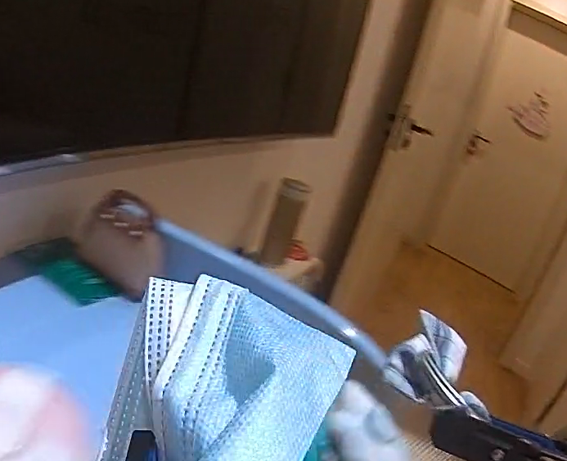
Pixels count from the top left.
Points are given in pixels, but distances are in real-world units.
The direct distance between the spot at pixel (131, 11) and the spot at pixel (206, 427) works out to 43.6 centimeters.
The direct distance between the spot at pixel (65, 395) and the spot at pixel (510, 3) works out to 399.9 centimeters.
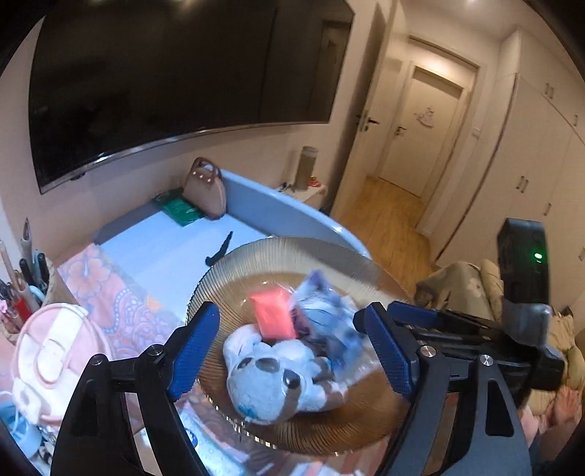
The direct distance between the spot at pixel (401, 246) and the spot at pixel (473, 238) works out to 84.6 centimeters.
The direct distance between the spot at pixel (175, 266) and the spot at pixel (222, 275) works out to 12.5 centimeters.
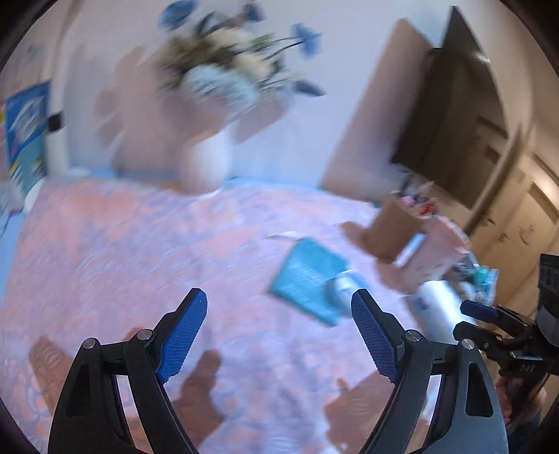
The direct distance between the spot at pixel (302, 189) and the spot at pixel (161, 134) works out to 33.8 centimeters.
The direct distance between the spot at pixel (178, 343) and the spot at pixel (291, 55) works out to 44.1 centimeters.
